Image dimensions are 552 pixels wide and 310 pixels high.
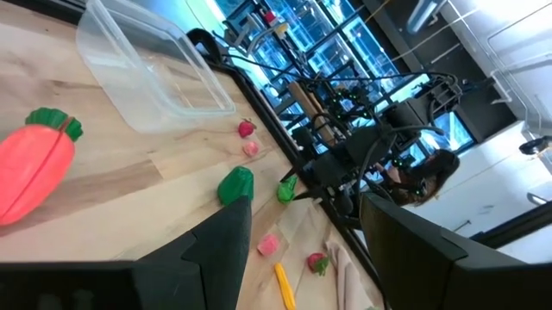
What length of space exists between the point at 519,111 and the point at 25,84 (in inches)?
195.04

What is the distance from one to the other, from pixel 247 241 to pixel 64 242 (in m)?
0.171

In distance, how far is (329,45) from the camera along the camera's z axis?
4.083 meters

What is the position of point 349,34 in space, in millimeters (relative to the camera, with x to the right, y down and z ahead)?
(1033, -1801, 4038)

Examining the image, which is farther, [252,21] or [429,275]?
[252,21]

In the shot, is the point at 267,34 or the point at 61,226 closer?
the point at 61,226

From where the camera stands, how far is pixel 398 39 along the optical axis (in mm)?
3947

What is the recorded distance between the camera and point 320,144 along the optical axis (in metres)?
0.561

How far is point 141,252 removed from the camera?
0.237m

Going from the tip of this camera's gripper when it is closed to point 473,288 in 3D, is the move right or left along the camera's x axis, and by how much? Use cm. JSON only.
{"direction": "right", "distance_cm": 2.6}

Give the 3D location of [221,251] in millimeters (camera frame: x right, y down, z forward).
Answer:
(-14, 23, 68)

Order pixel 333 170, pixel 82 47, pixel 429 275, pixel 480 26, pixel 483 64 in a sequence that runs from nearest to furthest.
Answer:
1. pixel 429 275
2. pixel 82 47
3. pixel 333 170
4. pixel 480 26
5. pixel 483 64

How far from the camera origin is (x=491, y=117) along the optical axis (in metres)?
3.885

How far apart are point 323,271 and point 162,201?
12.61 inches

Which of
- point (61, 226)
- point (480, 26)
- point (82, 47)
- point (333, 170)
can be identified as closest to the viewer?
point (61, 226)

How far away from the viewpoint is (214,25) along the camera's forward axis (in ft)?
12.379

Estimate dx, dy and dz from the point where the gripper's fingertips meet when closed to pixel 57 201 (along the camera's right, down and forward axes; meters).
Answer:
(-0.174, 0.013, 0.095)

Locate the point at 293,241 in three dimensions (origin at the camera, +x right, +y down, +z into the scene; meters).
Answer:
(0.027, 0.148, 0.494)

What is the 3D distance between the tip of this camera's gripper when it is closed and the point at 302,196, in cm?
44.8

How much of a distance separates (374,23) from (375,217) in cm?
456.8

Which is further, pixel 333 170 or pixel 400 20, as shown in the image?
pixel 400 20

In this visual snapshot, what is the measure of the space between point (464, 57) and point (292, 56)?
2384 mm

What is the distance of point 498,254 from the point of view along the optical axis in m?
0.061

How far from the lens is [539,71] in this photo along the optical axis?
3.220m

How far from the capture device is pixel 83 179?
0.759ft

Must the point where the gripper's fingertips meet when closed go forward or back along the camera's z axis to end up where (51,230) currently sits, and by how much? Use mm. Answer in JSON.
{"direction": "forward", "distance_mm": 81}

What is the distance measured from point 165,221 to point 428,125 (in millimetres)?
445
